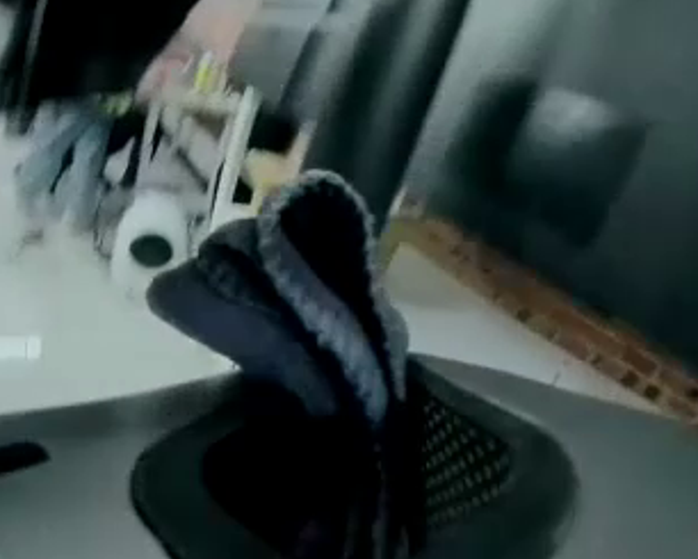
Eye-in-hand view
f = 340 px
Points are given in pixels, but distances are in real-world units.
I'd like to know the distance between pixel (x=222, y=208) and pixel (x=610, y=224).
105.5 centimetres

Please report the distance between the lens and pixel (x=222, y=208).
103.4 centimetres

Camera-to-pixel (x=420, y=265) range?
118.9 centimetres

Give me the range from the camera to pixel (x=610, y=224).
13.4 centimetres

